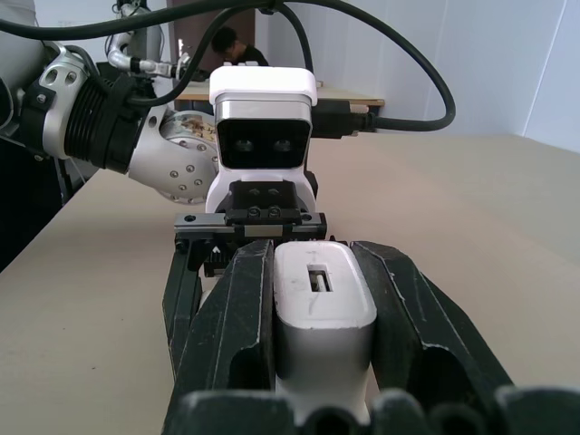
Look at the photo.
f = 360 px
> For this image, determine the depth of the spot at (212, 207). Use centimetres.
~20.9 cm
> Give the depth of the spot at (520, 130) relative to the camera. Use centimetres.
~82.8 cm
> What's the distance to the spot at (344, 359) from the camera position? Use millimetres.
~75 mm
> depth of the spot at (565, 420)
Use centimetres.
~4.7 cm
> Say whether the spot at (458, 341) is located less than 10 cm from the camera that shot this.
yes
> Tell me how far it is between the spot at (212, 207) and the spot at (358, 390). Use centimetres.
~14.8 cm
